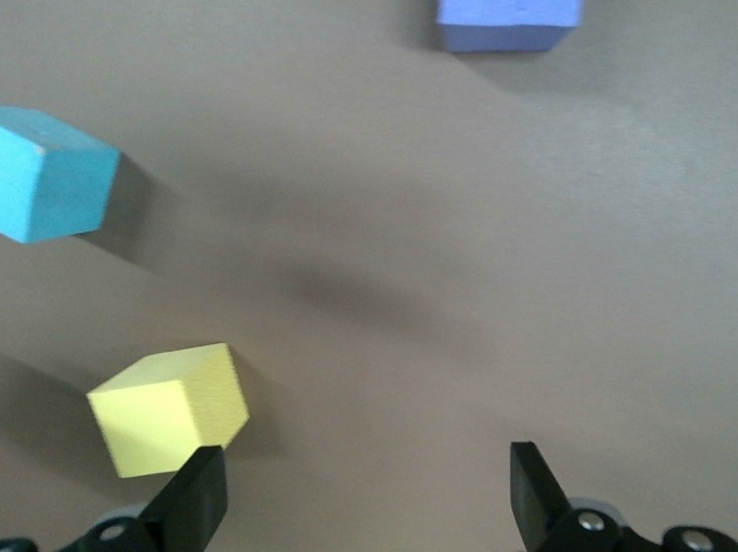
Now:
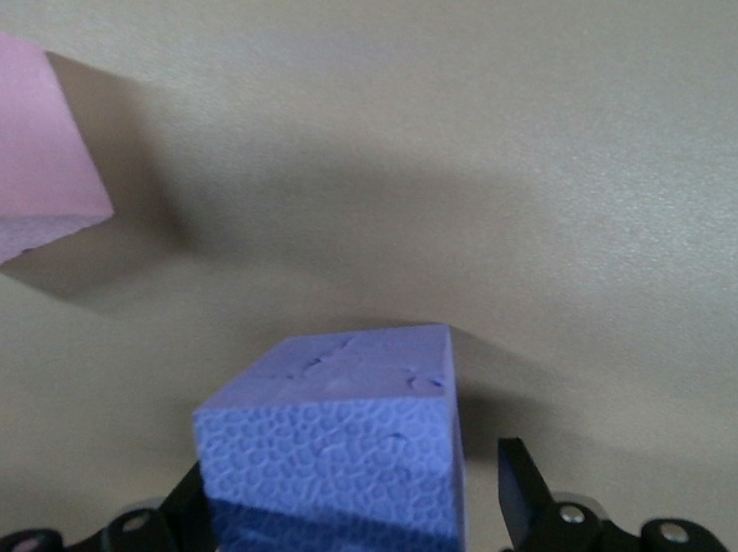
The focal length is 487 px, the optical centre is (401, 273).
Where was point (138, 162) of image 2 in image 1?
out of view
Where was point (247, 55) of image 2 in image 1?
out of view
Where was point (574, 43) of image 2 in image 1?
out of view
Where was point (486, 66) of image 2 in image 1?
out of view
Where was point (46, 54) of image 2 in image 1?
out of view
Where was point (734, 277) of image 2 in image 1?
out of view
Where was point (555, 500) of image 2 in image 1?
on the gripper
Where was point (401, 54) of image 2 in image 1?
out of view
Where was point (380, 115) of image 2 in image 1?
out of view
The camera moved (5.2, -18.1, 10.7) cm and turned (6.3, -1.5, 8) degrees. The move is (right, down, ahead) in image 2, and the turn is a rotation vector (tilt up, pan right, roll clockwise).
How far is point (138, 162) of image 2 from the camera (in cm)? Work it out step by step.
In image 1: out of view, so can't triangulate
Estimated depth ≈ 17.1 cm
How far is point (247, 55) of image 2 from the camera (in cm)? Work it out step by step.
In image 1: out of view, so can't triangulate
Estimated depth ≈ 16.1 cm
